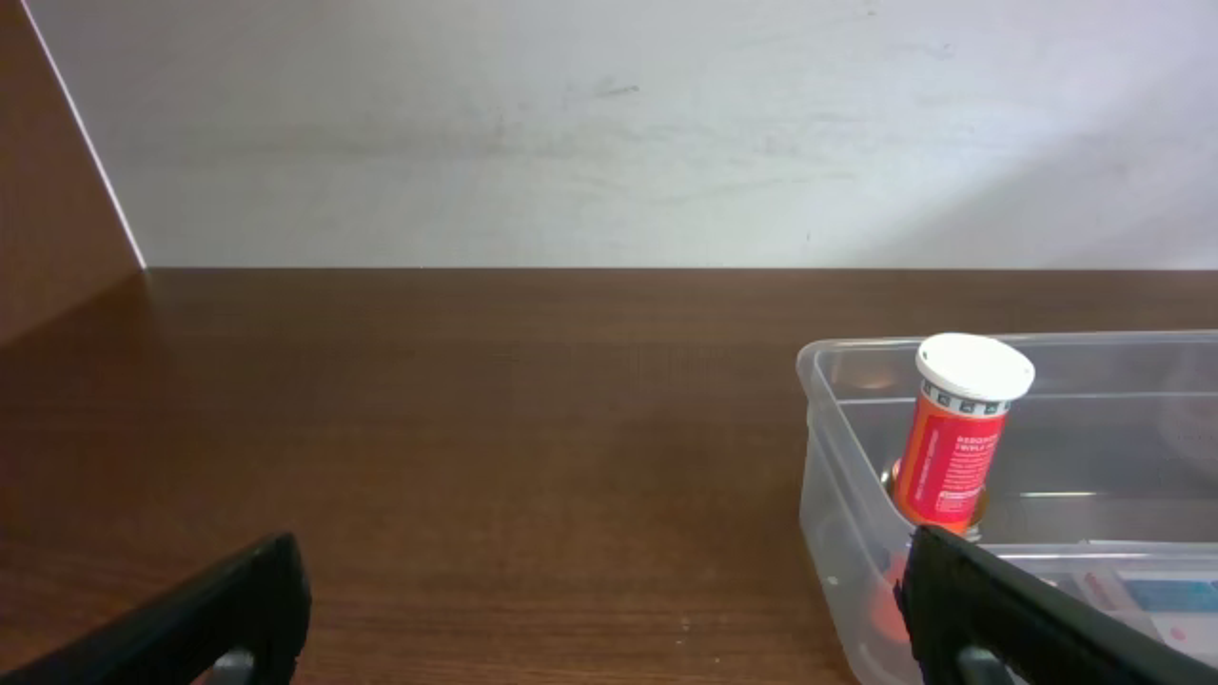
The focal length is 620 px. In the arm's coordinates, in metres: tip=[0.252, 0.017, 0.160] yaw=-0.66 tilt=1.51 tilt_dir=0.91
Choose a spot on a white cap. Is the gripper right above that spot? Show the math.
White cap: at (971, 364)
Going straight down, the gripper lands: below the picture
Gap right in the picture ≈ 0.118 m
Gap up in the picture ≈ 0.108 m
Picture right, in the arm's axes = (cos(yaw), sin(yaw)) = (cos(-0.66), sin(-0.66)) = (0.790, -0.613)
Picture up, in the arm's axes = (-sin(yaw), cos(yaw)) = (0.613, 0.790)
Move = gap right × picture right + gap up × picture up = 0.118 × (0.790, -0.613) + 0.108 × (0.613, 0.790) = (0.159, 0.013) m
New position = tip + move = (0.252, 0.017) + (0.159, 0.013) = (0.411, 0.030) m
Length of the move = √(0.159² + 0.013²) = 0.160 m
Lined up (within 0.02 m)? 0.160 ≥ 0.02, so no
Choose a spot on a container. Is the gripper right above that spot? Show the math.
Container: at (1100, 486)
Going straight down, the gripper lands: below the picture
Gap right in the picture ≈ 0.264 m
Gap up in the picture ≈ 0.188 m
Picture right, in the arm's axes = (cos(yaw), sin(yaw)) = (cos(-0.66), sin(-0.66)) = (0.790, -0.613)
Picture up, in the arm's axes = (-sin(yaw), cos(yaw)) = (0.613, 0.790)
Move = gap right × picture right + gap up × picture up = 0.264 × (0.790, -0.613) + 0.188 × (0.613, 0.790) = (0.324, -0.013) m
New position = tip + move = (0.252, 0.017) + (0.324, -0.013) = (0.576, 0.004) m
Length of the move = √(0.324² + (-0.013)²) = 0.324 m
Lined up (within 0.02 m)? 0.324 ≥ 0.02, so no
